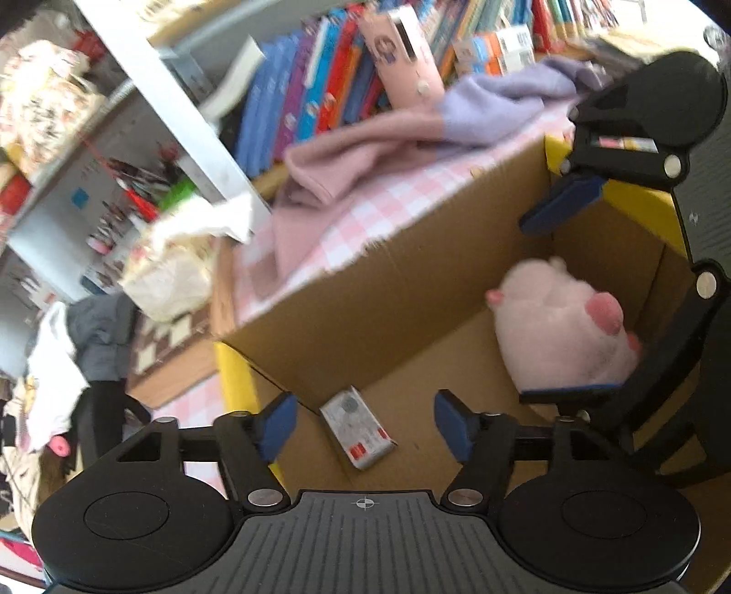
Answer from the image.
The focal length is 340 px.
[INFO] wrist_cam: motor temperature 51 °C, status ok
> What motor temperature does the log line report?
51 °C
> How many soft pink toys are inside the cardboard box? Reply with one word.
One
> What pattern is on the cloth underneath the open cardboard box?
pink and white checks
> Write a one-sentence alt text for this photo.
A black robotic gripper reaches over an open cardboard box holding a soft pink toy and a small packet, with a row of books behind it.
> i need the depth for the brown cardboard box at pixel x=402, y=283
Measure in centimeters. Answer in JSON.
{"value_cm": 19.8}
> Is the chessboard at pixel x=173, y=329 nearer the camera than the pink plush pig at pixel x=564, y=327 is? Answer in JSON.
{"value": false}
